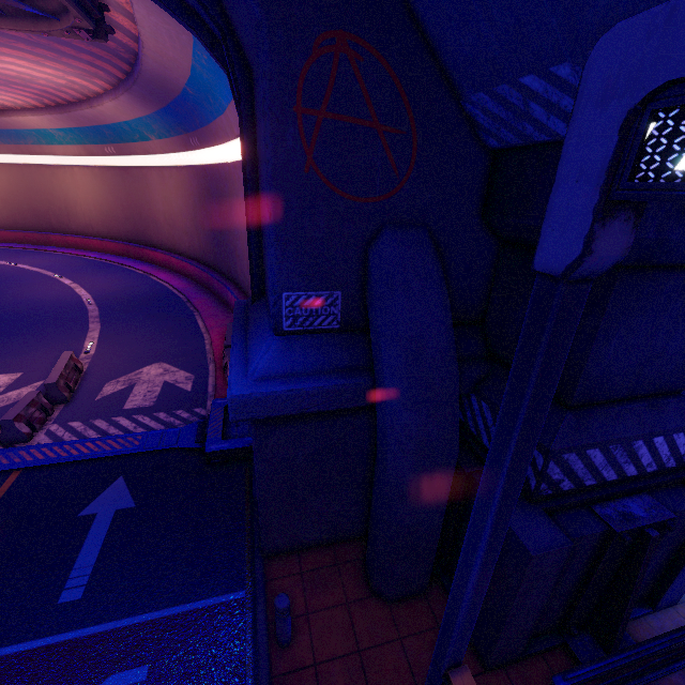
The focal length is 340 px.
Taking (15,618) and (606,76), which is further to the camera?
(15,618)

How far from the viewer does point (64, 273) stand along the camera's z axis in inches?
1038

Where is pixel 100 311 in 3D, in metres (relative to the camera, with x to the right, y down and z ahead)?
(-13.51, -1.70, 19.09)

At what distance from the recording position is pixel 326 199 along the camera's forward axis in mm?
4691

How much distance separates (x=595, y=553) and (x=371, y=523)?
325 cm

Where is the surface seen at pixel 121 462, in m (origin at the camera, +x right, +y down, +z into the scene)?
(-5.81, 3.17, 9.01)

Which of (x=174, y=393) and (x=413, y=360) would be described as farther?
(x=174, y=393)

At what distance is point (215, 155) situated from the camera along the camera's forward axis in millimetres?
19281

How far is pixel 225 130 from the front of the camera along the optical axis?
47.4ft

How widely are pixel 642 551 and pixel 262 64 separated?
7939 mm

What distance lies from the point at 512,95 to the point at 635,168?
10.9ft

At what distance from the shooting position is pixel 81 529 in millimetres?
7270

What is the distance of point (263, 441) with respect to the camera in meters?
5.54

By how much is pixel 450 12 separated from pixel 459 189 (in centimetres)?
201

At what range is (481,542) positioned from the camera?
8.34 ft

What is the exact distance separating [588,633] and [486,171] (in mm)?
7552

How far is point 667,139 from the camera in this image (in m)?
1.26

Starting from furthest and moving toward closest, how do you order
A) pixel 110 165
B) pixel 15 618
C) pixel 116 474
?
pixel 110 165
pixel 116 474
pixel 15 618

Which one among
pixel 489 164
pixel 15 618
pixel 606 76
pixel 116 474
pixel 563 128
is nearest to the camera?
pixel 606 76

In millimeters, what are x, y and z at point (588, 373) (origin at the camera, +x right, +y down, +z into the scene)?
(3115, 387, 4344)

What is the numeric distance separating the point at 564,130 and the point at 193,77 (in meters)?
14.3

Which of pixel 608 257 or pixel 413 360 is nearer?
pixel 608 257

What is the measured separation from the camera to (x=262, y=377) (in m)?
5.07
